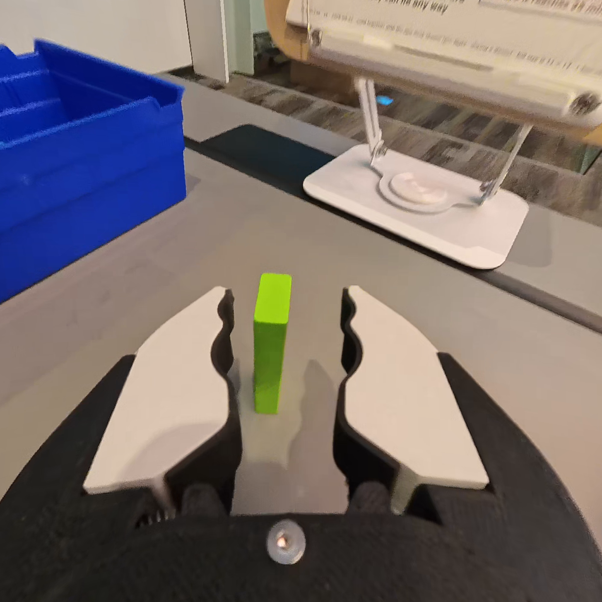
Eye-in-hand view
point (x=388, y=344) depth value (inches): 3.8
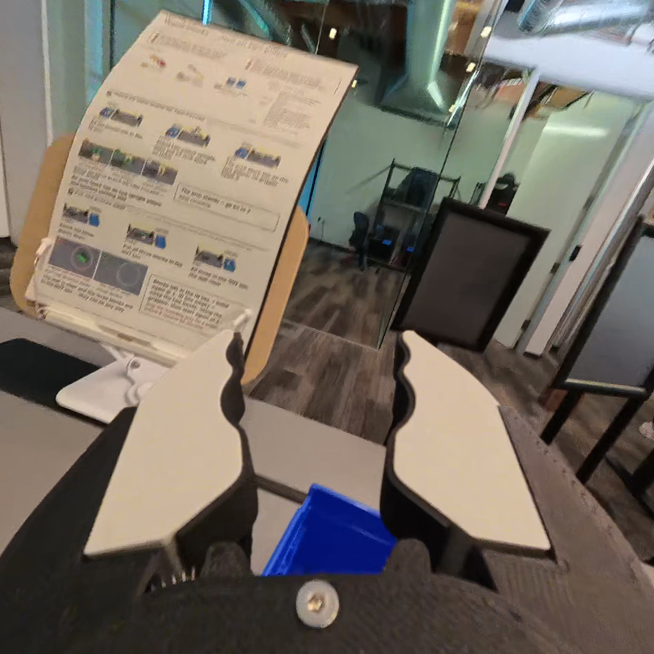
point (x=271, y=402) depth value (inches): 73.6
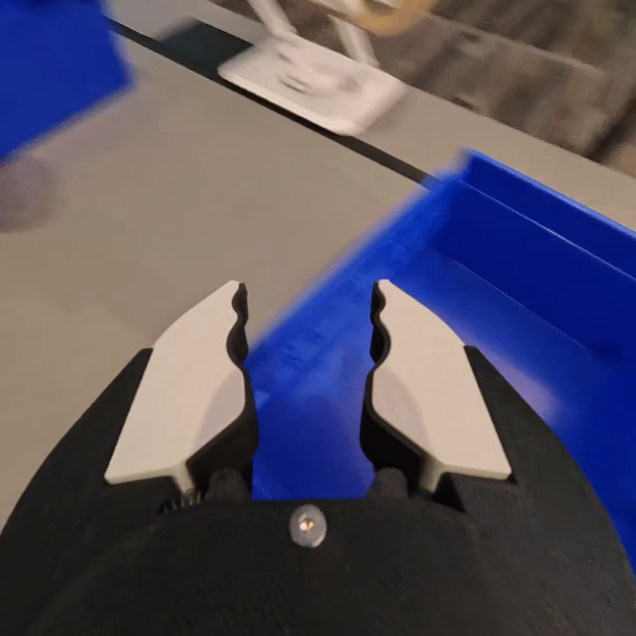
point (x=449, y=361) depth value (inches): 3.5
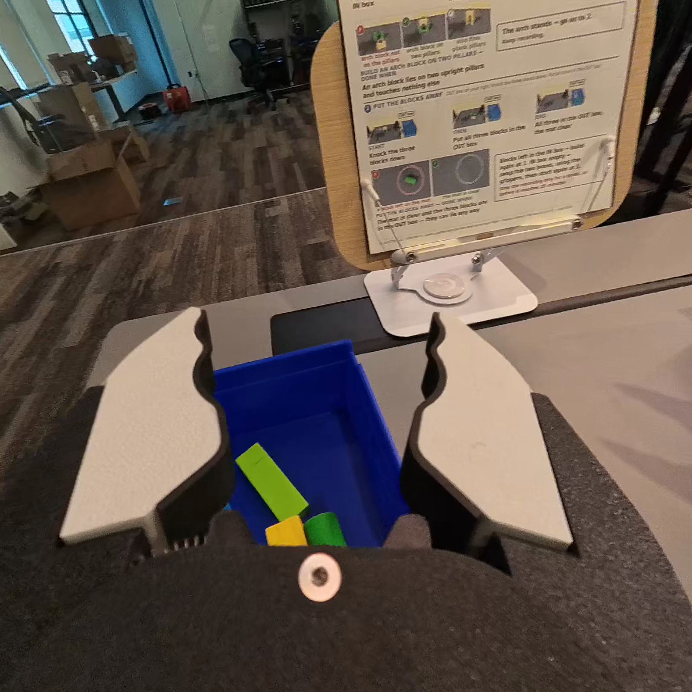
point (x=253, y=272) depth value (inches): 77.2
